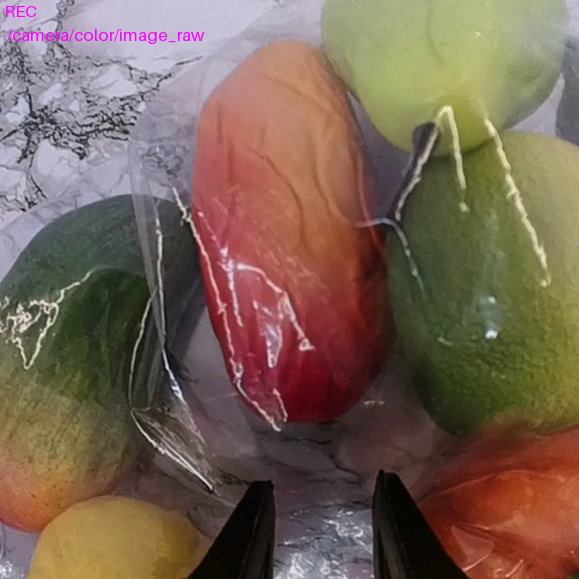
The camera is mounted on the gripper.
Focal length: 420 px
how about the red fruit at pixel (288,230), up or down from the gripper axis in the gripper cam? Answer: Pointing the TCP at the red fruit at pixel (288,230) means moving it in the image up.
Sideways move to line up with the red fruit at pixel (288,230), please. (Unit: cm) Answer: Measured left/right from the fingertips, the red fruit at pixel (288,230) sits 0.8 centimeters left.
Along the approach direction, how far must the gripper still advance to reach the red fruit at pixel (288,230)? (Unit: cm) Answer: Ignoring sideways offset, the red fruit at pixel (288,230) is ahead of the fingertips along the approach axis by 2.6 centimeters.
